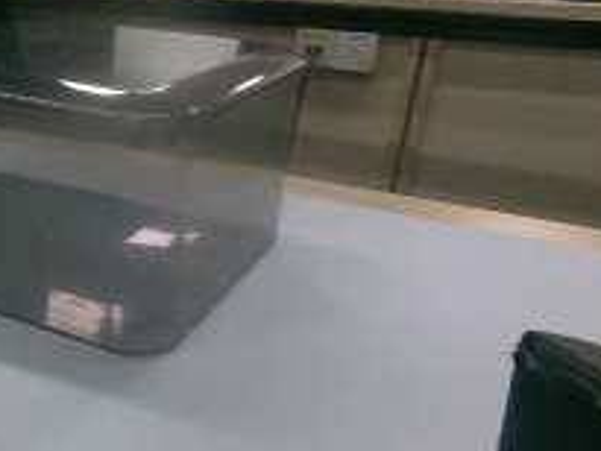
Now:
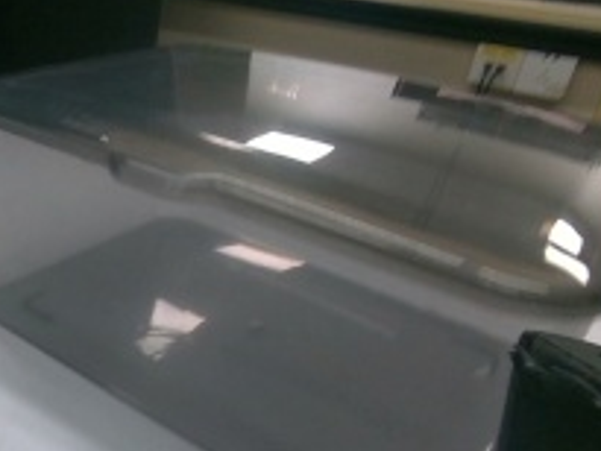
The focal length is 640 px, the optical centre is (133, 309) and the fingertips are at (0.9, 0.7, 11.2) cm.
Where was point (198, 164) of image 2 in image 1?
out of view
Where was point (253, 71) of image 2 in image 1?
[25, 31]
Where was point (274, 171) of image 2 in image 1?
[5, 80]
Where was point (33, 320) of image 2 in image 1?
out of view
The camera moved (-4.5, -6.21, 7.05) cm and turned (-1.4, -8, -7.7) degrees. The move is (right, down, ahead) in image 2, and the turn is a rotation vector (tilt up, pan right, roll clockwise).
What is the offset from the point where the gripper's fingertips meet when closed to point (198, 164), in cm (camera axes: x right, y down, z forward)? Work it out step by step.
Same point in image 1: out of view, so can't triangulate
Depth ≈ 19.0 cm
Right of the camera = (x - centre x) · depth / focal length = (198 - 133) · 19.0 / 640 = 1.9 cm
Down from the camera = (y - centre y) · depth / focal length = (164 - 309) · 19.0 / 640 = -4.3 cm
From the fingertips = (right, down, depth) - fingertips = (1.9, -4.3, 19.0) - (0.9, 0.7, 11.2) = (1.0, -5.0, 7.8) cm
Would closing now pinch that exact spot? no
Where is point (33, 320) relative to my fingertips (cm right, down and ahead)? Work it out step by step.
Same point in image 1: out of view, so can't triangulate
Depth ≈ 27.3 cm
Right of the camera = (x - centre x) · depth / focal length = (33 - 133) · 27.3 / 640 = -4.3 cm
Down from the camera = (y - centre y) · depth / focal length = (320 - 309) · 27.3 / 640 = 0.5 cm
From the fingertips = (right, down, depth) - fingertips = (-4.3, 0.5, 27.3) - (0.9, 0.7, 11.2) = (-5.2, -0.2, 16.1) cm
Would closing now pinch that exact spot? no
